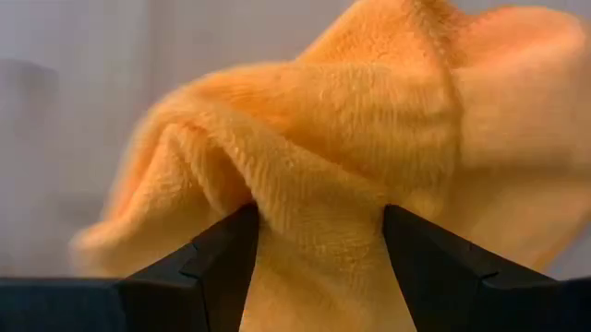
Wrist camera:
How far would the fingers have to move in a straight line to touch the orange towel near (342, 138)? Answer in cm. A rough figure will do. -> Around 3cm, I'd say.
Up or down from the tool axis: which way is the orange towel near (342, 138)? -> It's up in the gripper's frame.
